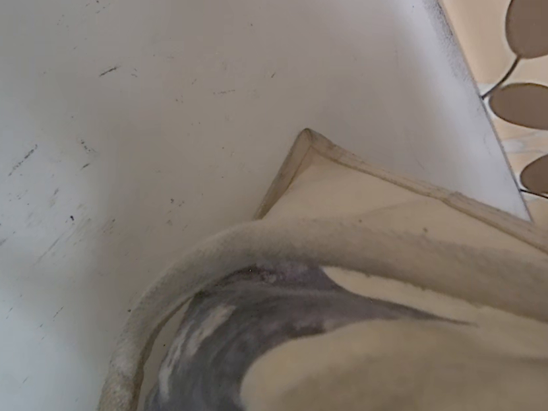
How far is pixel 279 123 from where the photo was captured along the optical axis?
1.124ft

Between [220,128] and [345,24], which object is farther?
[345,24]

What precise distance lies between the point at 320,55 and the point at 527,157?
0.392m

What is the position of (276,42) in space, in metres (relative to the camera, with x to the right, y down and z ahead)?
(0.002, -0.118, 0.340)

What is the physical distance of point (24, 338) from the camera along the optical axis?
23.2 cm

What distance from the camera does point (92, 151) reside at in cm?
25.3

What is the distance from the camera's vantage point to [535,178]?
62.7cm

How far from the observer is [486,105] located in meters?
0.586

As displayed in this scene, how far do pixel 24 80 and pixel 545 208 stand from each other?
2.244ft

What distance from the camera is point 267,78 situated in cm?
33.4

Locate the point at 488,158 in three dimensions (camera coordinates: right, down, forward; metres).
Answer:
(0.269, -0.056, 0.557)

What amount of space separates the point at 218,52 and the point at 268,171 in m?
0.088

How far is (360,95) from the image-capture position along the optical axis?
0.403 meters

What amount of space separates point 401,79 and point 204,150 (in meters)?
0.240

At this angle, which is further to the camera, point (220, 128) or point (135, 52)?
point (220, 128)

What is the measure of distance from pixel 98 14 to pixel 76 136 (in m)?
0.068

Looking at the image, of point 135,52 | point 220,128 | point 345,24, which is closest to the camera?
point 135,52

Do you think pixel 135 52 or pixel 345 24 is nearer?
pixel 135 52

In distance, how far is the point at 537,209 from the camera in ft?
2.172

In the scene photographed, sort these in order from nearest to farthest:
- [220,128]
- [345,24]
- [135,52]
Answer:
[135,52], [220,128], [345,24]

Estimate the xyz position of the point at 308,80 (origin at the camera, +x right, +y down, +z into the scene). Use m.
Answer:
(0.028, -0.096, 0.361)

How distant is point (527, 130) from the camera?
1.900 feet
